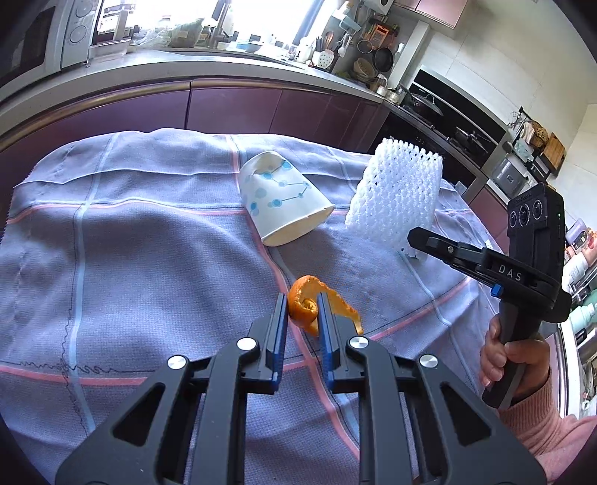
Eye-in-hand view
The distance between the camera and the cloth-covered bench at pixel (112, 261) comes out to 13 centimeters.
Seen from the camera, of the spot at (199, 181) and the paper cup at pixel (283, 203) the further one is the spot at (199, 181).
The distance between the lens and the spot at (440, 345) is 19 centimeters.
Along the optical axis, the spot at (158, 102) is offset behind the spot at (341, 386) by 31 centimeters.
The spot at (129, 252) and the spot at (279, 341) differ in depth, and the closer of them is the spot at (279, 341).
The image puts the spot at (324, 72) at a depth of 127 centimeters.
